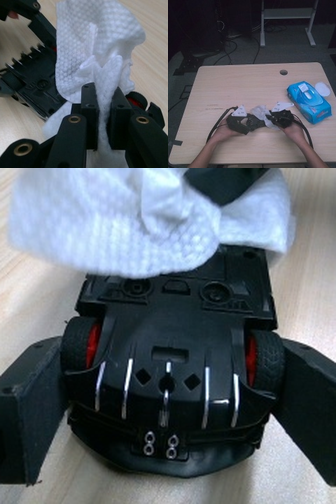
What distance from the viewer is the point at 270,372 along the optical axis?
0.08 m

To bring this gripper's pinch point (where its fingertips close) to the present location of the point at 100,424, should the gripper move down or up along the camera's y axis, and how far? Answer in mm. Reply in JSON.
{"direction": "down", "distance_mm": 18}

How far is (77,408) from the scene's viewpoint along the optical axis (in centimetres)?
8.7

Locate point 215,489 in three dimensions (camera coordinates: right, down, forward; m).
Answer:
(0.016, 0.052, 0.105)

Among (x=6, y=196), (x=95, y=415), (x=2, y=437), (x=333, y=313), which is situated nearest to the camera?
(x=2, y=437)

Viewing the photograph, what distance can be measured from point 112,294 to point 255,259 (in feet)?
0.16

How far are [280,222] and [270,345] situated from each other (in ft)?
0.21

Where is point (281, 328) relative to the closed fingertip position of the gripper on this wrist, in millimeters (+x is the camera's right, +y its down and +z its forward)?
(54, -11, 34)

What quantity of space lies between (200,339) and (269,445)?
5.9cm

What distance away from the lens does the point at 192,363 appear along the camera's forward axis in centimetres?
7.9

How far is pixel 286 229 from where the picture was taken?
126 millimetres

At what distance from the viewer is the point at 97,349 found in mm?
82

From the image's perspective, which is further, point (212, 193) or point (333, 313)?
point (333, 313)

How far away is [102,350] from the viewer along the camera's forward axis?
0.08 metres

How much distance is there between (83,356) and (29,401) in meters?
0.02

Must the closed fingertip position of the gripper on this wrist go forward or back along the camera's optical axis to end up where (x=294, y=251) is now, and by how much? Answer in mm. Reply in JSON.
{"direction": "forward", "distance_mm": 66}

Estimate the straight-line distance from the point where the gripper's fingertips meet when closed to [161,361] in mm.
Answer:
36

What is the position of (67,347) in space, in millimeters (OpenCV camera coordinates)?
(-28, 3, 81)

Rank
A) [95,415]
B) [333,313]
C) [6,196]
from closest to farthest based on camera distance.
[95,415] < [333,313] < [6,196]

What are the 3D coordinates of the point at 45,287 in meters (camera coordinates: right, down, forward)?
(-0.060, -0.024, 0.144)

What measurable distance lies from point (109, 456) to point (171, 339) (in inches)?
1.55

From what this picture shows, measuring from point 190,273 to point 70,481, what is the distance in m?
0.08

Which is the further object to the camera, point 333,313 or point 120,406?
point 333,313

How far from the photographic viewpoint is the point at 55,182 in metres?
0.09

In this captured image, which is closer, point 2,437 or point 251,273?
point 2,437

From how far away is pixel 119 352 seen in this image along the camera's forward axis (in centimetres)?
8.0

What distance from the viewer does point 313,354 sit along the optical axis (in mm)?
82
